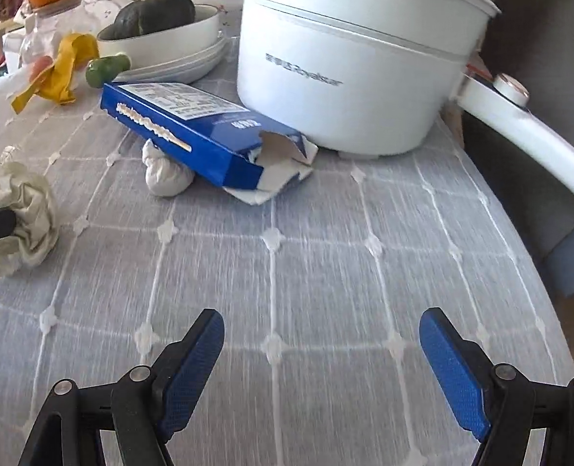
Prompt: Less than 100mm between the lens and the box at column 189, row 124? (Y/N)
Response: N.

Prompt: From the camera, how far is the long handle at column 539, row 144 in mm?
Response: 185

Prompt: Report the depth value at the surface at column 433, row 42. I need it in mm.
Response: 160

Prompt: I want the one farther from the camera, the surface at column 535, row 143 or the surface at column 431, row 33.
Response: surface at column 535, row 143

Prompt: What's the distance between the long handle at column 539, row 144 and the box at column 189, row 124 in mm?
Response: 283

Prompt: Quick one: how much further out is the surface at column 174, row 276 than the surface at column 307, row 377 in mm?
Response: 25

